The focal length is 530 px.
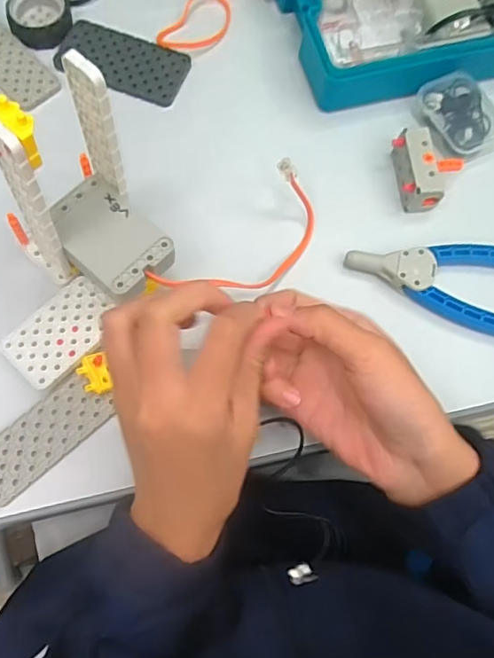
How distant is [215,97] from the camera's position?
43.2 centimetres

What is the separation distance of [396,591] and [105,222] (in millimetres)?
283

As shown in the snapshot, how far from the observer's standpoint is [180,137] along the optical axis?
41.1 centimetres

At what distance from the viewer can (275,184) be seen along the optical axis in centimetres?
40.7

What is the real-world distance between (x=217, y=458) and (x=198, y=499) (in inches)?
1.08

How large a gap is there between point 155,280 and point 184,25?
246 millimetres

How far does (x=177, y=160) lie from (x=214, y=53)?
0.108m

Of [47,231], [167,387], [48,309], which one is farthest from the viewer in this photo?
[48,309]

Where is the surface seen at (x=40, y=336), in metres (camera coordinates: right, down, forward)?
(-0.135, 0.005, 0.338)

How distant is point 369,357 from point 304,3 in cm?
30.2

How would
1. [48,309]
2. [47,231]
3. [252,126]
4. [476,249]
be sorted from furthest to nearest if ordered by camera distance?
[252,126] > [476,249] > [48,309] > [47,231]

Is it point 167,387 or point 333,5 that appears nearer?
point 167,387

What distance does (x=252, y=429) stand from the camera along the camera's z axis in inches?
10.42

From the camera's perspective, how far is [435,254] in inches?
15.14

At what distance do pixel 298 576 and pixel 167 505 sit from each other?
0.113 m

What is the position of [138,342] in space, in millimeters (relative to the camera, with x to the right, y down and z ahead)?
(-49, 7, 236)

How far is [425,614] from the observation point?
0.290 meters

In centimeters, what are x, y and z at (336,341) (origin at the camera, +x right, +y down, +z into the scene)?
(4.5, 0.8, 27.8)

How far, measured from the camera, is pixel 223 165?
1.340 feet

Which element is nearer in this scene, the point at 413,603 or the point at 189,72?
the point at 413,603

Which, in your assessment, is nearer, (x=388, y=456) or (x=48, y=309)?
(x=388, y=456)

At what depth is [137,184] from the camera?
0.388 meters

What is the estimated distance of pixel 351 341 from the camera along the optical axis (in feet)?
0.905
